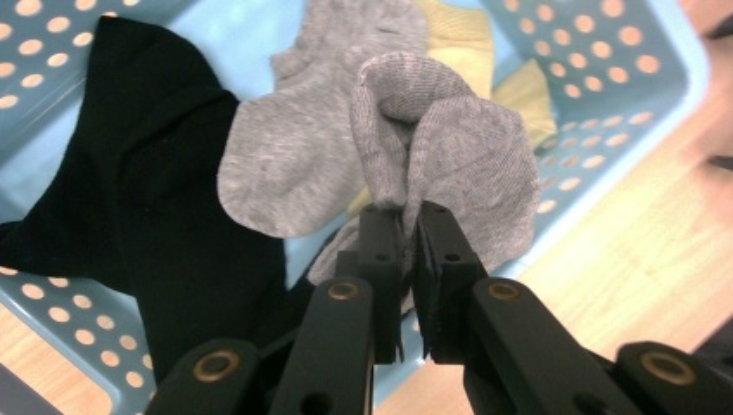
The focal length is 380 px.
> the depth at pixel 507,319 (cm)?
6.3
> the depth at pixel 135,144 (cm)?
18.1
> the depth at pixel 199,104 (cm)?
18.2
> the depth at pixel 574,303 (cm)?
25.2
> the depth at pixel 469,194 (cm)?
13.1
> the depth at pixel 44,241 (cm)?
17.6
